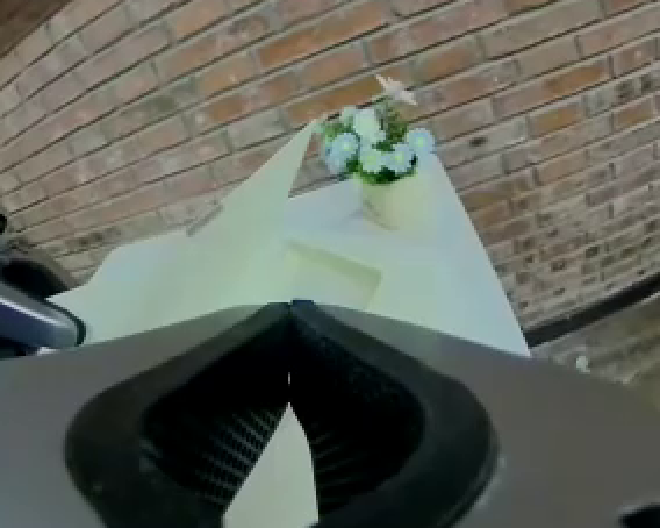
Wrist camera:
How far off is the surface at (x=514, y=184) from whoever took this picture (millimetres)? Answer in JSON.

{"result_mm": 686}

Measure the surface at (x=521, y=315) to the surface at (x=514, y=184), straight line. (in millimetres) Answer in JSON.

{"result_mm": 456}

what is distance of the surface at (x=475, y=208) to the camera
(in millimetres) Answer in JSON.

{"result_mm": 726}

